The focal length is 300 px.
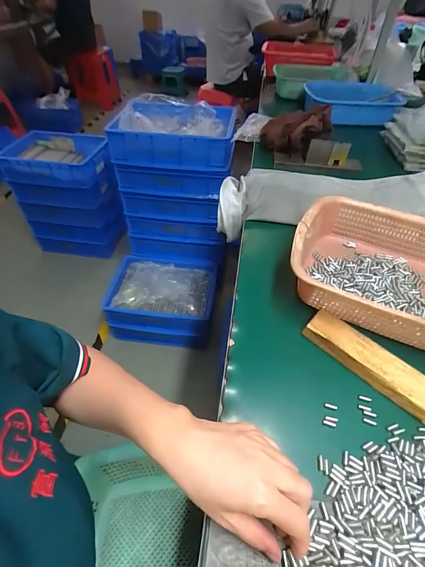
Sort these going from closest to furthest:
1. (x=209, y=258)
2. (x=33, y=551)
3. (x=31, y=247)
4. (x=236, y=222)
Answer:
1. (x=33, y=551)
2. (x=236, y=222)
3. (x=209, y=258)
4. (x=31, y=247)

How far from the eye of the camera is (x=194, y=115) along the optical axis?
3.454ft

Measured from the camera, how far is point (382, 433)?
1.052ft

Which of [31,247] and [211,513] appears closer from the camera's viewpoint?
[211,513]

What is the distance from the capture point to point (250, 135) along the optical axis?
827 mm

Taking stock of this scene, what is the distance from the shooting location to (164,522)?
36.7 centimetres

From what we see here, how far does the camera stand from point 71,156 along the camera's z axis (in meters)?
1.431

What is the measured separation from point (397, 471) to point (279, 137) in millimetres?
707

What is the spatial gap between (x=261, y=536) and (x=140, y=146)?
40.16 inches

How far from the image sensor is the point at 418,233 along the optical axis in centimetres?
47.5

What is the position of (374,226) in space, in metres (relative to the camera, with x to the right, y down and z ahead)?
(0.265, -0.094, 0.493)

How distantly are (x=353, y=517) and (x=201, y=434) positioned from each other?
0.153 meters

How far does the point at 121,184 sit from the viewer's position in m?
1.066

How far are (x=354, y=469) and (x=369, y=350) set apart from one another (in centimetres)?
13.3

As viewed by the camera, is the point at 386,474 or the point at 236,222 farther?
the point at 236,222

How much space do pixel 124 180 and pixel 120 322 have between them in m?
0.526

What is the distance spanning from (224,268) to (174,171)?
44.7 cm

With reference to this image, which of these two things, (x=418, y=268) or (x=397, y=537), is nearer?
(x=397, y=537)

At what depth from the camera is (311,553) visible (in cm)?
24.9

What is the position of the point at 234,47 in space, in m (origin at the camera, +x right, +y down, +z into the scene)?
(0.129, -1.410, 1.804)

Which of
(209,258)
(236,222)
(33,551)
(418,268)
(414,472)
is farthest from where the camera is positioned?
(209,258)

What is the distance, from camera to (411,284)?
1.491 feet

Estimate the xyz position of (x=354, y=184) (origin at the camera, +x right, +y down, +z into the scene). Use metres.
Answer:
(0.309, -0.215, 0.654)
